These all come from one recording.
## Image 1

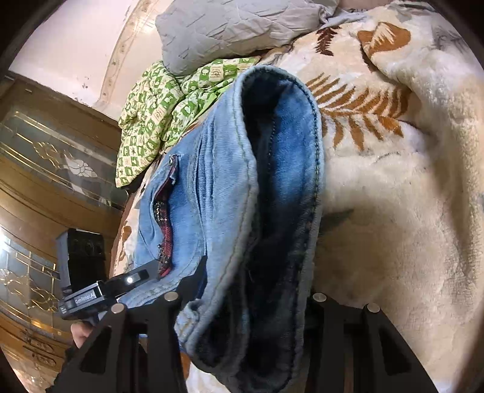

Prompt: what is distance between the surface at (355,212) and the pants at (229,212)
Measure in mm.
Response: Approximately 72 millimetres.

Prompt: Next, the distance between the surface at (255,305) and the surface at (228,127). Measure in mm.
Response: Approximately 93 millimetres.

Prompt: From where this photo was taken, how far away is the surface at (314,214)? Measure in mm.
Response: Approximately 92 millimetres.

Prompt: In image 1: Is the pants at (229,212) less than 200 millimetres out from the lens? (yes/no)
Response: Yes.

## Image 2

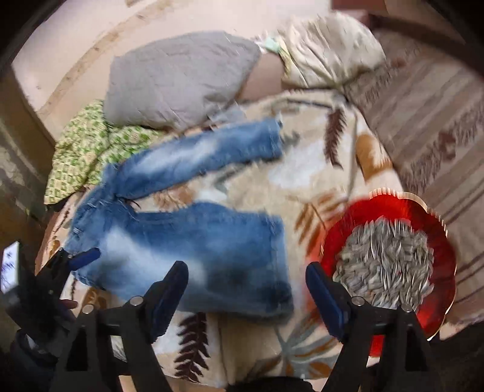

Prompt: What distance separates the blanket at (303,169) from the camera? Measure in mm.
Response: Approximately 317 millimetres.

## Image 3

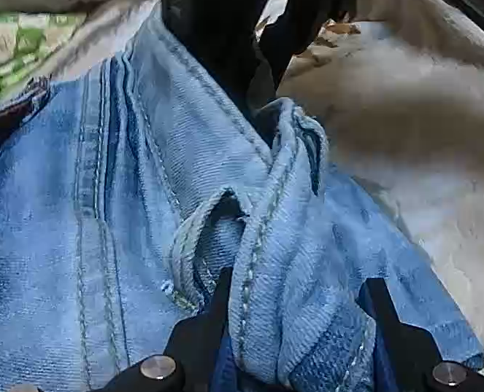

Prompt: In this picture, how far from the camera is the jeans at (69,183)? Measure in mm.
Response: Approximately 143 millimetres.

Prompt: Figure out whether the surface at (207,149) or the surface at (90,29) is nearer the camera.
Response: The surface at (207,149).

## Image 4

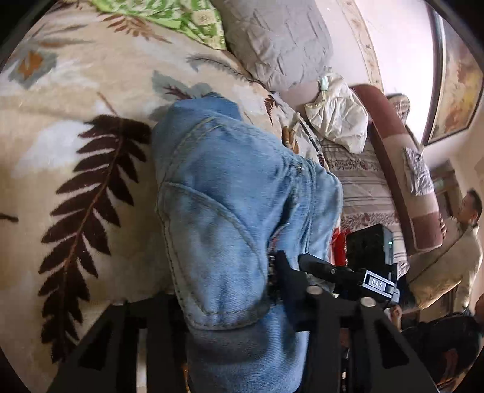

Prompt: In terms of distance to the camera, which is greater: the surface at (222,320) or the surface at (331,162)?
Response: The surface at (331,162).

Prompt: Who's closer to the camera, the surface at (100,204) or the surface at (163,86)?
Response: The surface at (100,204).

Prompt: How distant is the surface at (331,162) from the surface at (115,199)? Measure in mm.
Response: Approximately 793 millimetres.

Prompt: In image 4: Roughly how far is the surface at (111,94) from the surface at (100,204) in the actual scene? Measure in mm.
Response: Approximately 101 millimetres.

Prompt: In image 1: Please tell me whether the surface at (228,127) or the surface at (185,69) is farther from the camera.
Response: The surface at (185,69).

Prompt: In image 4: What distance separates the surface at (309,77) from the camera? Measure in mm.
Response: Approximately 475 millimetres.

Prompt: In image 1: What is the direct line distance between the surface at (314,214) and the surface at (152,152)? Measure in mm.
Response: Approximately 561 millimetres.

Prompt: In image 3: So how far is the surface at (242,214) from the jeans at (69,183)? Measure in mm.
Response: Approximately 67 millimetres.

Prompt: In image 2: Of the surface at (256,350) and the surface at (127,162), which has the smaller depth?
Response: The surface at (256,350).

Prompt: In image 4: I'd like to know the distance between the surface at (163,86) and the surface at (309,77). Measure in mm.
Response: Approximately 533 millimetres.

